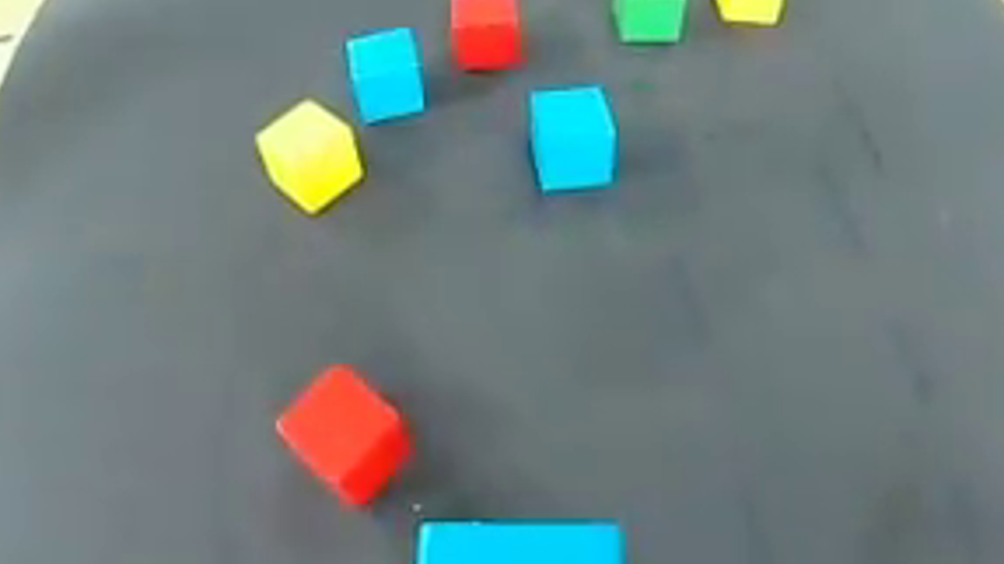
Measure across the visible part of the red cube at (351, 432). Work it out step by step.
True size ≈ 3.3 cm
Opposite edges: (314, 474), (384, 396)
Size in the image = √((384 − 314)² + (474 − 396)²) = 105 px
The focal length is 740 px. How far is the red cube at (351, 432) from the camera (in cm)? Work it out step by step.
Distance from the camera = focal length × true size ÷ size in the image = 740 × 3.3 ÷ 105 = 23.3 cm
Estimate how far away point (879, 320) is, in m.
0.277
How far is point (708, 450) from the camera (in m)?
0.251
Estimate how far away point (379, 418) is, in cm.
22.5
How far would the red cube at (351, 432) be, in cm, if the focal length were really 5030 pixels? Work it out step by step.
Distance from the camera = focal length × true size ÷ size in the image = 5030 × 3.3 ÷ 105 = 158.1 cm
